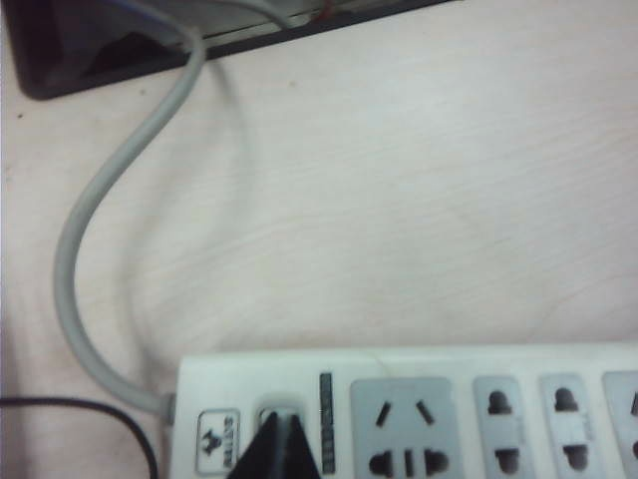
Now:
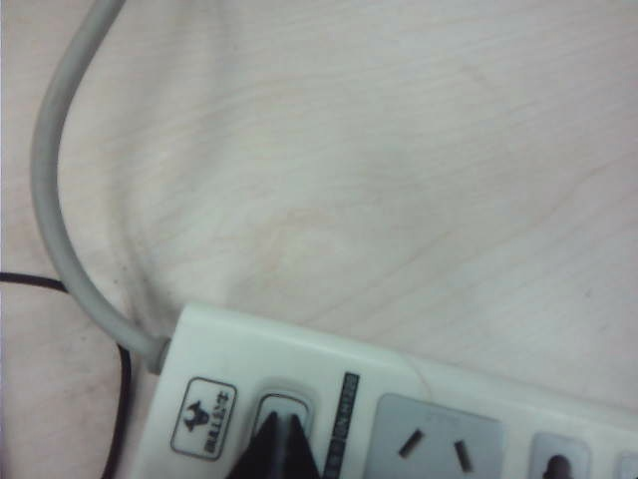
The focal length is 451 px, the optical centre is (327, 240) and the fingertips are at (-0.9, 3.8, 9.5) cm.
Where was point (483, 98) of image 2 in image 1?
[465, 233]
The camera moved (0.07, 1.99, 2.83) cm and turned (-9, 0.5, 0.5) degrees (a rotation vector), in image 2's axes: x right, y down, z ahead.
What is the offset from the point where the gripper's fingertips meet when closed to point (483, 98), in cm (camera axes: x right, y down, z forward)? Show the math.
Same point in image 1: (465, 233)
Lens distortion: small
With the camera's turn undone = (465, 233) rotated by (9, -0.5, -0.5) degrees = (462, 160)
Parallax in y = 160 − 98 = 62 px
Pixels from centre = 160 − 240 = -80 px
Depth = (focal length × move down − pixels from centre × move ahead) ÷ parallax = (451 × 1.99 − (-80) × 2.83) ÷ 62 = (897.49 − (-226.4)) ÷ 62 = 1123.89 ÷ 62 = 18.1 cm
Right of the camera = (x − centre x) × depth ÷ focal length = (483 − 327) × 18.1 ÷ 451 = 6.3 cm
Down from the camera = (y − centre y) × depth ÷ focal length = (98 − 240) × 18.1 ÷ 451 = -5.7 cm
Offset = (right, down, depth) − fingertips = (6.3, -5.7, 18.1) − (-0.9, 3.8, 9.5) = (7.2, -9.5, 8.6) cm
Between the fingers? no
